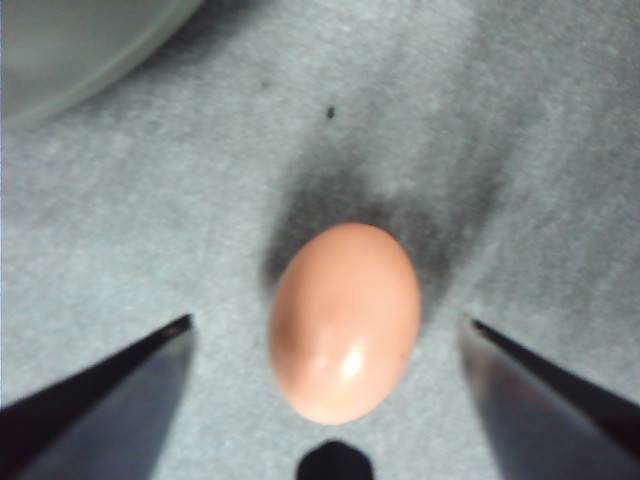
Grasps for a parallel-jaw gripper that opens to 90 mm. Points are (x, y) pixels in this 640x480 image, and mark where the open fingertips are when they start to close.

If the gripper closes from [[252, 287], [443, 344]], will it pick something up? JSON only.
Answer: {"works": true}

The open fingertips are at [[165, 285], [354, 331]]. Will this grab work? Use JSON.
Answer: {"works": false, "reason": "finger_hits_object"}

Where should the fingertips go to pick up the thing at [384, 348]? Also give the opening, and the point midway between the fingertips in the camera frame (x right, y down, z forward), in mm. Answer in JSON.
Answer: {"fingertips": [[251, 281], [447, 340]], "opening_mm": 67, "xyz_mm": [6, 24, 148]}

